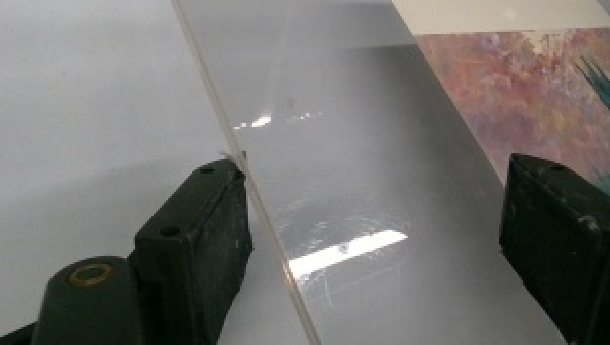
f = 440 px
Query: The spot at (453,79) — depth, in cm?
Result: About 13.1cm.
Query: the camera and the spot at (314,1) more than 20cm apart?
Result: No.
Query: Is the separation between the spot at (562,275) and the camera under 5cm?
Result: No.
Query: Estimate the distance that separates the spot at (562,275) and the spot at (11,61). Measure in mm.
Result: About 136mm.
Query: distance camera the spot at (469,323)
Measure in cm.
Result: About 13.7cm.
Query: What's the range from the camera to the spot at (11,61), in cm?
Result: About 11.8cm.
